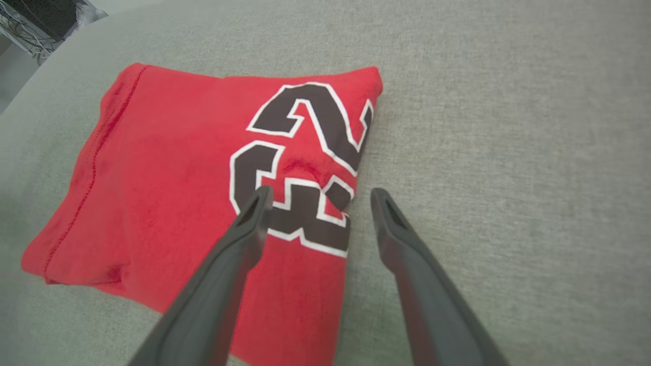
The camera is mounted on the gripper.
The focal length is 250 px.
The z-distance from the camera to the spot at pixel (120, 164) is 6 inches.
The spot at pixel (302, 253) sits 4 inches from the camera.
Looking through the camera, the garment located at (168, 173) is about 6 inches away.
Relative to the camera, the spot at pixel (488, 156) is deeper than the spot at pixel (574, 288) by 1 inch.
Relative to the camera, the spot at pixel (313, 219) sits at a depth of 4 inches.
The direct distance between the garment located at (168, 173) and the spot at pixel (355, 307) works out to 5 inches.
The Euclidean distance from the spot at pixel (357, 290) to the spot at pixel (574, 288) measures 4 inches.
